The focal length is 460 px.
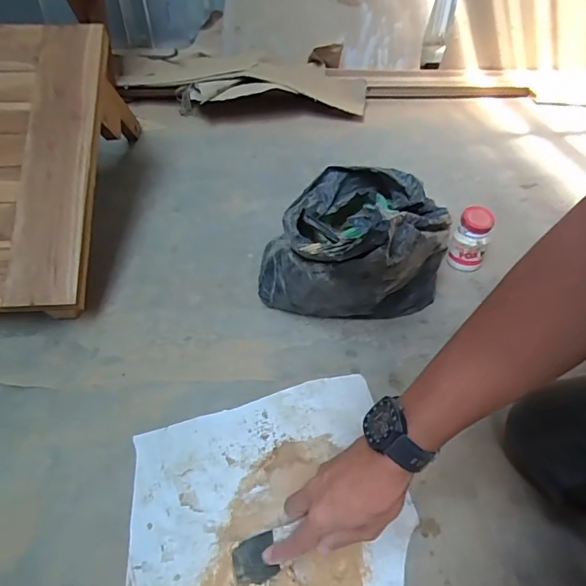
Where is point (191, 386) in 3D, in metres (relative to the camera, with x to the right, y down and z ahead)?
(-0.138, 0.126, 0.618)

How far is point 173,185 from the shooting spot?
1.018 meters

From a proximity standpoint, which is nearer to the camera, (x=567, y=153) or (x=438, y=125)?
(x=567, y=153)

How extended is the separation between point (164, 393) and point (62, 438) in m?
0.129

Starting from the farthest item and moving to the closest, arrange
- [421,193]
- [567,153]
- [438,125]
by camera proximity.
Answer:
1. [438,125]
2. [567,153]
3. [421,193]

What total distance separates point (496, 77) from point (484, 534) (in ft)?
4.539

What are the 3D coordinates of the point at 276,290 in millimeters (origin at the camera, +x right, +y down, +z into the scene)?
(-25, -4, 688)

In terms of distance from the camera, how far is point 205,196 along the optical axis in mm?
988

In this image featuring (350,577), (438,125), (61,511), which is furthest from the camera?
(438,125)

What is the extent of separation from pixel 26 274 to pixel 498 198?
91.1 centimetres

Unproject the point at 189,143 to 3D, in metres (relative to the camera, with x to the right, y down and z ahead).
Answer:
(-0.264, -0.381, 1.165)

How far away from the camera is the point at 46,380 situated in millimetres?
617

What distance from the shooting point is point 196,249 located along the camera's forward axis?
2.810 ft

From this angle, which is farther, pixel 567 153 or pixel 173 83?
pixel 173 83

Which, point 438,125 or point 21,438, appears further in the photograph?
point 438,125

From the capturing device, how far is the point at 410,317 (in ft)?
2.360

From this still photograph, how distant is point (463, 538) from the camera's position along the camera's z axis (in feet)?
1.572

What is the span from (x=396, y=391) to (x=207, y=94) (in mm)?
983

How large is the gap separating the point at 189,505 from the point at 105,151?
941mm

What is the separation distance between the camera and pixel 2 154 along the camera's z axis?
0.711 meters

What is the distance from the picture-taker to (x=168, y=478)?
51.6cm

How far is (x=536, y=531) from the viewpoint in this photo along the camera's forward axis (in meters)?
0.480

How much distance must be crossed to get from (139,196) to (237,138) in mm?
352
